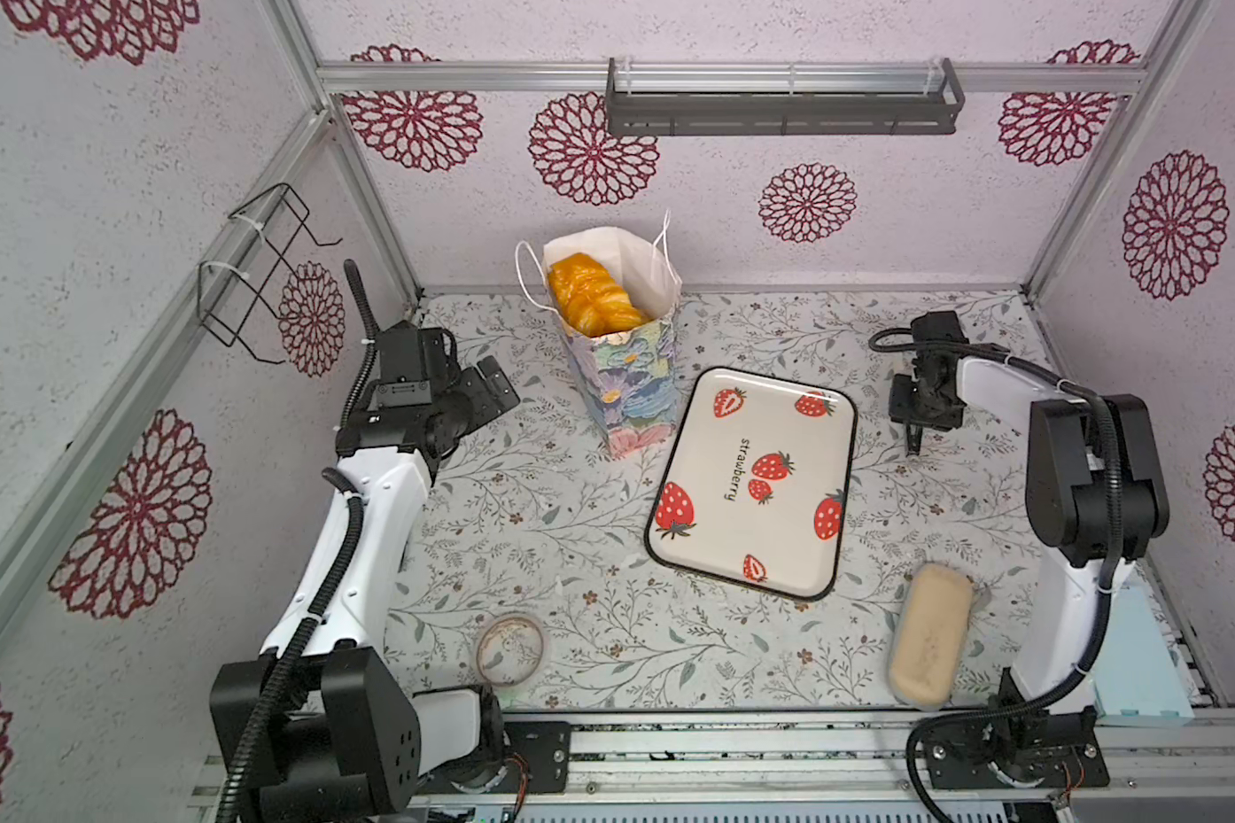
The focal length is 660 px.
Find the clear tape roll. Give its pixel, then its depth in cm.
(513, 644), 84.3 cm
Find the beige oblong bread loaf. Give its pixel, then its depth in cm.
(935, 610), 83.8 cm
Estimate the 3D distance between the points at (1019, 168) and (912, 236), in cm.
20.2
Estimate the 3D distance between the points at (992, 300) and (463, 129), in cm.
97.1
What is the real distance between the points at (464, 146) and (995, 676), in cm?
106.5
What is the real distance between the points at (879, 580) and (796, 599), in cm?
12.0
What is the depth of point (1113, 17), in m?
0.904
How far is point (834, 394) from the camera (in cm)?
107.7
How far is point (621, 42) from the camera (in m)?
0.925
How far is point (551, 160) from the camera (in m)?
1.077
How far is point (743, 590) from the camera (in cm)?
88.0
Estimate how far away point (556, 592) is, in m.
0.886
